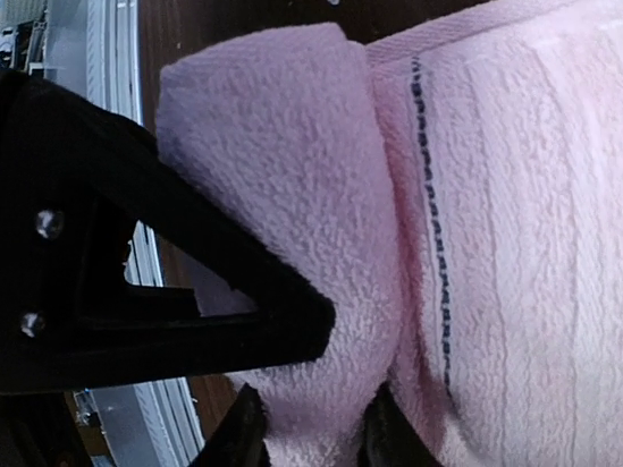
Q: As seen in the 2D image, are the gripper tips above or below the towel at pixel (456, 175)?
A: below
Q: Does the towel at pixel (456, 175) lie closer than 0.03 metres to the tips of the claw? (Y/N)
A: N
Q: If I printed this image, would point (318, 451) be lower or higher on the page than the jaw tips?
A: lower
